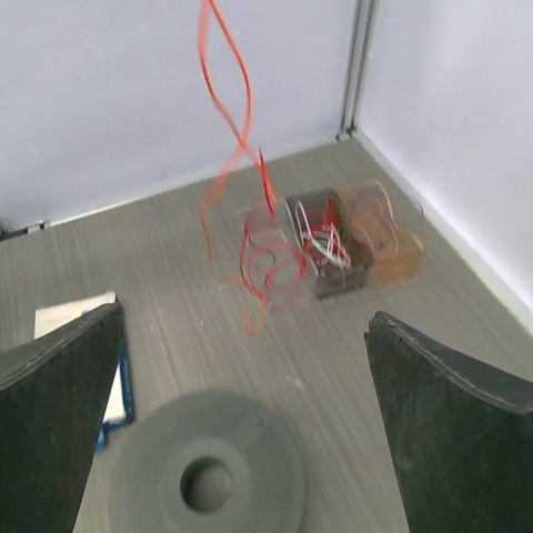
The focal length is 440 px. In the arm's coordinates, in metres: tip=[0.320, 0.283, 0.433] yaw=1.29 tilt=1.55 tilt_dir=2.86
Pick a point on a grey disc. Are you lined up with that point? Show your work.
Grey disc: at (215, 439)
Spot straight below the gripper: (257, 510)
Gap right in the picture ≈ -0.044 m
Gap up in the picture ≈ 0.070 m
Picture right, in the arm's axes = (cos(yaw), sin(yaw)) = (cos(1.29), sin(1.29)) = (0.277, 0.961)
Picture up, in the arm's axes = (-sin(yaw), cos(yaw)) = (-0.961, 0.277)
Move = gap right × picture right + gap up × picture up = -0.044 × (0.277, 0.961) + 0.070 × (-0.961, 0.277) = (-0.079, -0.023) m
Target = tip + move = (0.320, 0.283) + (-0.079, -0.023) = (0.241, 0.260) m
Distance to move = √((-0.079)² + (-0.023)²) = 0.082 m
Lined up (within 0.02 m)? 0.082 ≥ 0.02, so no
